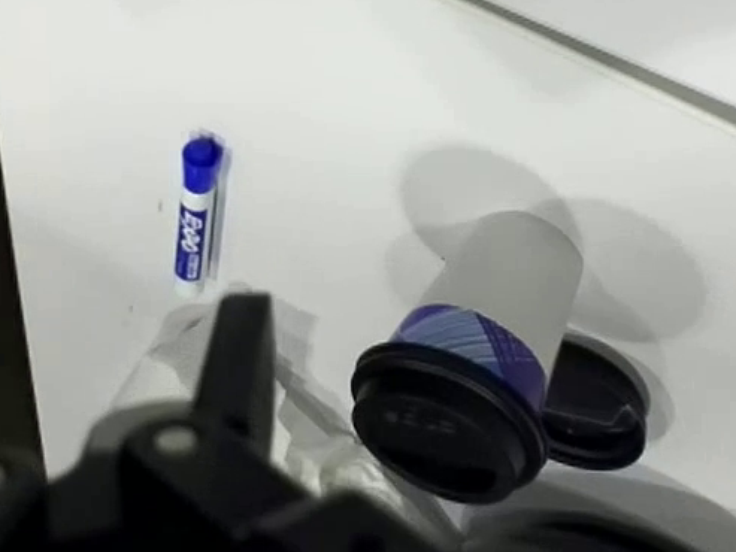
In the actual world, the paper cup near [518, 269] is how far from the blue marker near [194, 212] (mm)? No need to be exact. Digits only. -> 183
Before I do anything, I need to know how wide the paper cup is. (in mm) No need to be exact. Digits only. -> 62
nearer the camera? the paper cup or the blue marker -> paper cup
